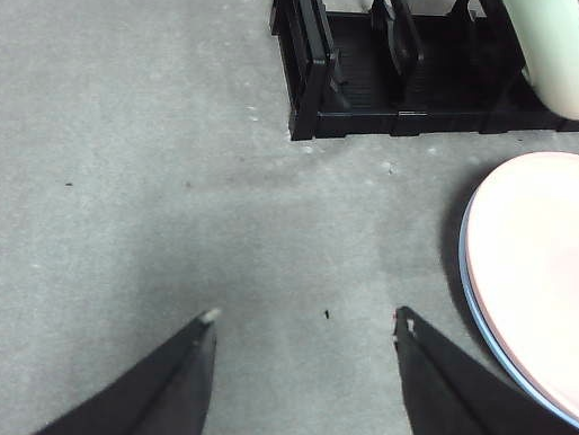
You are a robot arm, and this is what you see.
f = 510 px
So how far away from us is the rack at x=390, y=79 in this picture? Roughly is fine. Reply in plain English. From the viewpoint of this photo, the rack at x=390, y=79 is 40 cm away.
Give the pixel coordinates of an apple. I can't answer that: there isn't an apple in the photo.
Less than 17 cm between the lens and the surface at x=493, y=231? no
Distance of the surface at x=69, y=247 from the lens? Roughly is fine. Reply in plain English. The surface at x=69, y=247 sits 31 cm from the camera.
